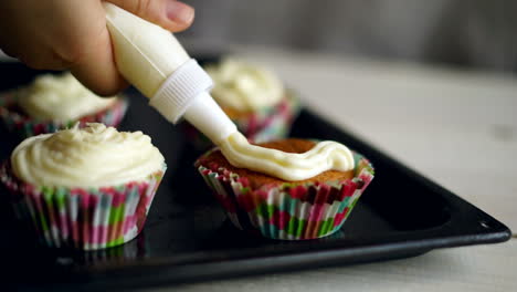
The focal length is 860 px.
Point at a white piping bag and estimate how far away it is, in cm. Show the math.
Location: (166, 73)
Edges: (104, 2), (227, 137)
Span in the image = √((227 − 104)² + (137 − 2)²) = 183 px
True span ≈ 7.7 cm
Depth = focal length × true span / span in the image = 860 × 7.7 / 183 = 36.2 cm
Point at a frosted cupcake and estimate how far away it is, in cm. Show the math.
Location: (286, 185)
Edges: (202, 176), (363, 189)
Span in the image = √((363 − 202)² + (189 − 176)²) = 162 px
True span ≈ 6.7 cm
Depth = focal length × true span / span in the image = 860 × 6.7 / 162 = 35.6 cm
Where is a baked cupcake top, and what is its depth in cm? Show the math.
Location: (273, 179)
Edges: (198, 162), (352, 169)
Span in the image = √((352 − 198)² + (169 − 162)²) = 154 px
True span ≈ 6.7 cm
Depth = focal length × true span / span in the image = 860 × 6.7 / 154 = 37.4 cm
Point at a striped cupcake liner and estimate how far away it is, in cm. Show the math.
Location: (288, 202)
Edges: (220, 202), (355, 202)
Span in the image = 355 − 220 = 135 px
True span ≈ 5.5 cm
Depth = focal length × true span / span in the image = 860 × 5.5 / 135 = 35.0 cm
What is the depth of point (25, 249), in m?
0.337
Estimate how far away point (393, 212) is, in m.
0.381
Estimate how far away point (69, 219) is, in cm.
33.4
